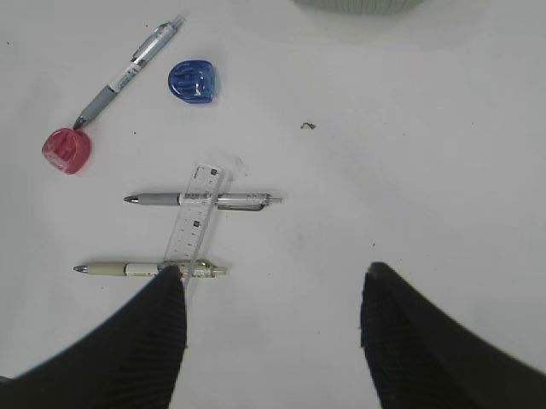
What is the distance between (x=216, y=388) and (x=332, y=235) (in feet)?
0.59

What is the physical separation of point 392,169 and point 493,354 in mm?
302

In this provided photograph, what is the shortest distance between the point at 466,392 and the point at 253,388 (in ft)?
1.18

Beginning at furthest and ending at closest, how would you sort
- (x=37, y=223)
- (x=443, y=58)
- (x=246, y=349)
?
(x=37, y=223), (x=246, y=349), (x=443, y=58)

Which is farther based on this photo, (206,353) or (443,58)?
(206,353)

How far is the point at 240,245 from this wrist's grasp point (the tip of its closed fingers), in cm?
27.1

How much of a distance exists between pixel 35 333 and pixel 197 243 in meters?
0.20

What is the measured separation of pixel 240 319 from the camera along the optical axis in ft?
1.27

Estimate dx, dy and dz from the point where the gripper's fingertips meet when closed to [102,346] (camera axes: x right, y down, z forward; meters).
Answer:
(-0.031, 0.004, -0.043)

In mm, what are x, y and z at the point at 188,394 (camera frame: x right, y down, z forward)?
(-80, 193, 395)

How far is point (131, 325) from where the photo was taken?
85 millimetres

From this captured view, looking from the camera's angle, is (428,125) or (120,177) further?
(120,177)

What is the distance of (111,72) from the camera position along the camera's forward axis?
411 millimetres

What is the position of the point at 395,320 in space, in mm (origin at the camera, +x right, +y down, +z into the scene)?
(26, 29, 92)

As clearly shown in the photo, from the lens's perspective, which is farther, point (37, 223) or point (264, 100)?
point (37, 223)

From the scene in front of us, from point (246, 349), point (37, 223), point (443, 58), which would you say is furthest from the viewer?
point (37, 223)

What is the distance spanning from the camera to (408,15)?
14.38 inches

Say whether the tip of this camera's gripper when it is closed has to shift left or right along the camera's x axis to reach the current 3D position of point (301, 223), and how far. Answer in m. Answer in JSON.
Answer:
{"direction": "right", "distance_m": 0.026}

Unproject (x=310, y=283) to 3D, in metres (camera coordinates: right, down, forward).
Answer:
(0.033, 0.086, 0.377)

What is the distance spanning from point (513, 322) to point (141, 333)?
356mm

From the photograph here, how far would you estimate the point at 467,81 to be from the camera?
357 millimetres

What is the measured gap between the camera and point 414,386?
0.08 metres

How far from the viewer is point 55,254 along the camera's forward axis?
421 mm

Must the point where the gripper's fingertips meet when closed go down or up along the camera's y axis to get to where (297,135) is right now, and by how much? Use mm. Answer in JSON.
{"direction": "up", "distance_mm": 74}

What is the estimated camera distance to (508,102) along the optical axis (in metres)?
0.35

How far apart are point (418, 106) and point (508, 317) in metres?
0.19

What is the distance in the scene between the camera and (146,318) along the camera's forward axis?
0.09 m
